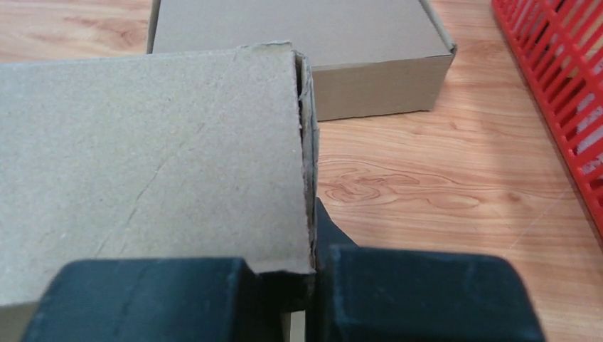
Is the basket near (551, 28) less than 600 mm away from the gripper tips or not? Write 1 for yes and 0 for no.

1

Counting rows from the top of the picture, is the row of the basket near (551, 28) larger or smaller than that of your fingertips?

smaller

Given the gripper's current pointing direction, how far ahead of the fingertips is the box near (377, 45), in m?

0.165

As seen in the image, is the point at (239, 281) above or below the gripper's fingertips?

below

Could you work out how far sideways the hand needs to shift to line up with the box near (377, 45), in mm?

right by 73

